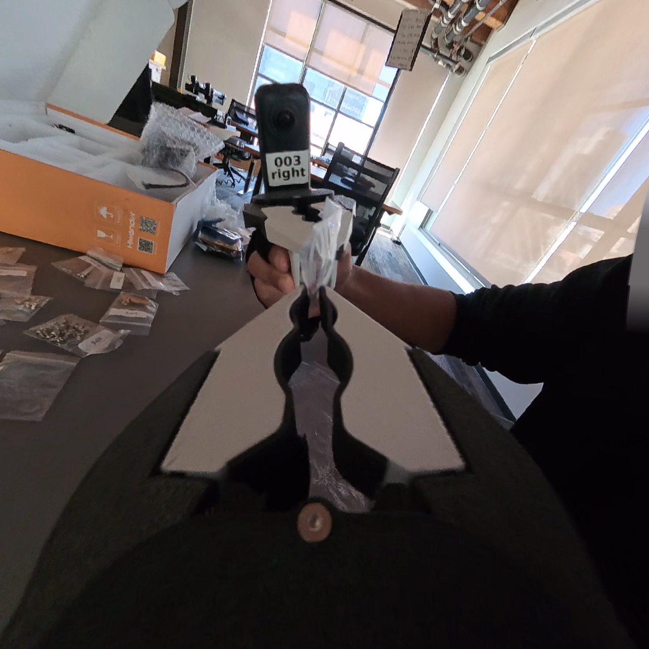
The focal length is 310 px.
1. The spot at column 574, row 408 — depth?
~0.315 meters
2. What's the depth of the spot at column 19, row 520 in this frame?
~0.152 meters
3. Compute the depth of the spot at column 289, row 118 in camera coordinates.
~0.256 meters
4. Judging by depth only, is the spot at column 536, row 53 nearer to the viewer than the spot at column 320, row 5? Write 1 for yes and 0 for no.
1
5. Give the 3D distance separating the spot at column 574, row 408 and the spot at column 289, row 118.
~0.378 meters
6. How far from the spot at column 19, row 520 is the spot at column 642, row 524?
~0.389 meters
